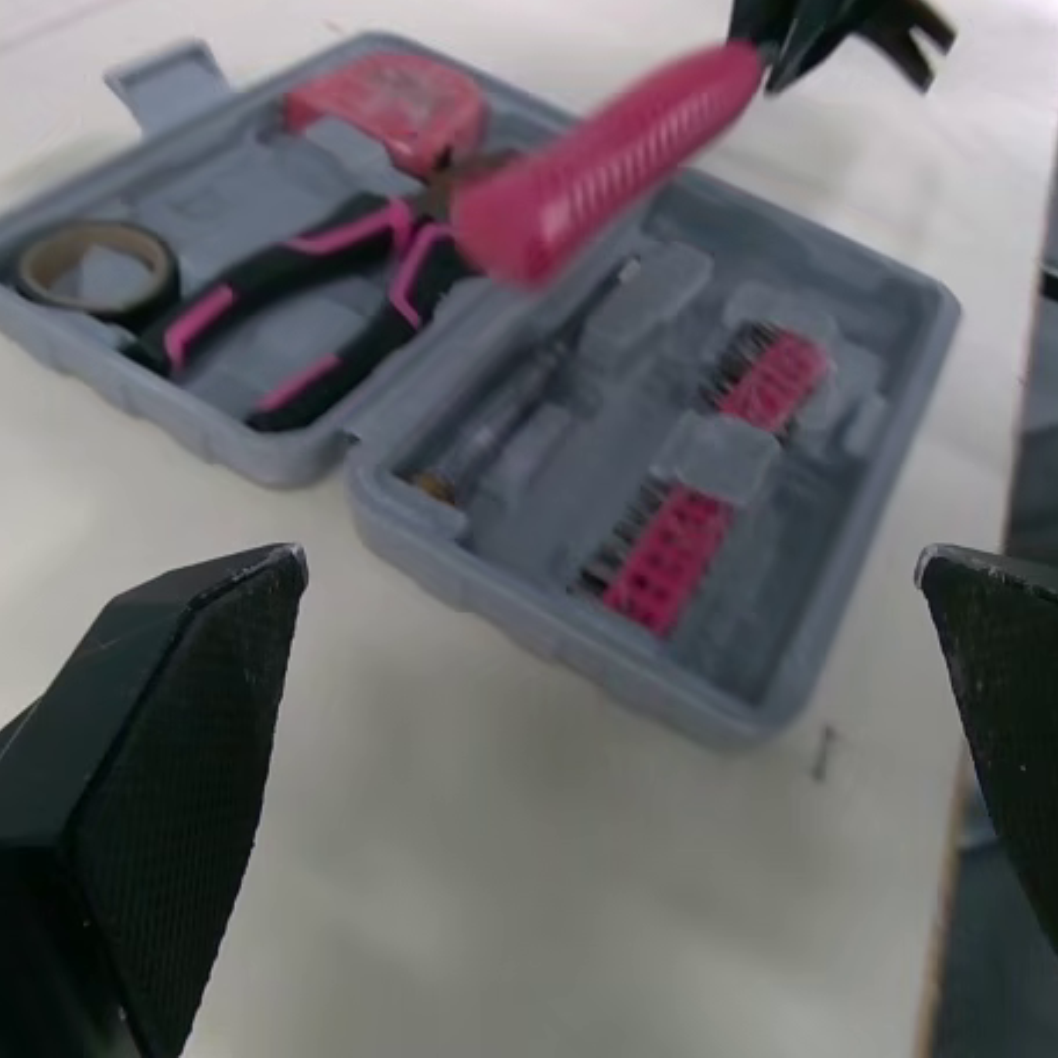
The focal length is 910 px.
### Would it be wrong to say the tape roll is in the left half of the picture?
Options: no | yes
no

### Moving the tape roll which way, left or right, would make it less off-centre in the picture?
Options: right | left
right

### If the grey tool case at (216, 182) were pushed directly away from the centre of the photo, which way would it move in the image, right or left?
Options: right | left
left

